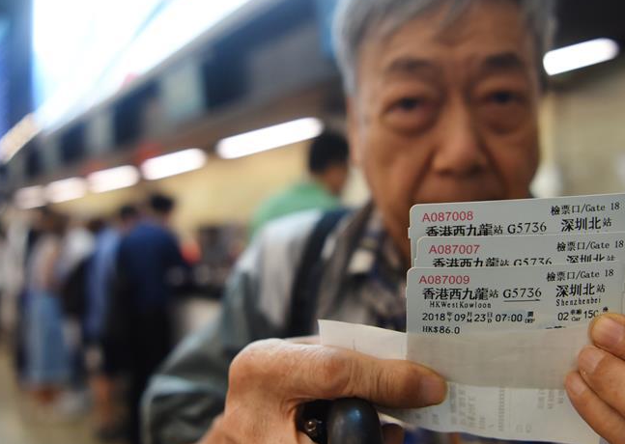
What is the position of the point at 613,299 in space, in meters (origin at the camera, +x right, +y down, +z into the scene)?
(0.22, 0.06, 0.38)

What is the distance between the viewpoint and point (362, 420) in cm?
38

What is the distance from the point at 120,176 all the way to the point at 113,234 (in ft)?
10.7

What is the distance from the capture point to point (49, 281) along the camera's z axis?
3.51 meters

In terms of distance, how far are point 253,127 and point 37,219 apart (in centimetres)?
170

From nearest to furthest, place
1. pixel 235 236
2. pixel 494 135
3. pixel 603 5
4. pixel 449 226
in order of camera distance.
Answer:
pixel 449 226 → pixel 494 135 → pixel 603 5 → pixel 235 236

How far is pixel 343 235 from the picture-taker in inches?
29.3

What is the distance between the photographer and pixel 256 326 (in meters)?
0.75

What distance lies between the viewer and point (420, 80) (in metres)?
0.57

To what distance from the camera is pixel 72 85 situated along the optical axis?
0.67m

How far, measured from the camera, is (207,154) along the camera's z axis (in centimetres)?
574

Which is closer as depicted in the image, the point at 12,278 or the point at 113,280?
the point at 113,280

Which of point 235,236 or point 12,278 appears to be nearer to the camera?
point 12,278

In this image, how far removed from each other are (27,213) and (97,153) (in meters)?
0.73

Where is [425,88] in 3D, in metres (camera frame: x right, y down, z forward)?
(0.12, -0.15, 0.57)

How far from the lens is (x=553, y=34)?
0.74 m

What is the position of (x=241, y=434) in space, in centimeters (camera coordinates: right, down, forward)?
(-6, 18, 44)

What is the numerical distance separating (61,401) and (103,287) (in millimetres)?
1156

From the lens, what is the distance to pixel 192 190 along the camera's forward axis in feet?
22.6

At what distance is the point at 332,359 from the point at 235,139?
13.3 feet

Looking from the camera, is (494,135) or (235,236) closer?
(494,135)

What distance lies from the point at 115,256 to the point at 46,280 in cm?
106

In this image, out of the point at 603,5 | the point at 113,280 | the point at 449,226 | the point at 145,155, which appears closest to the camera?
the point at 449,226
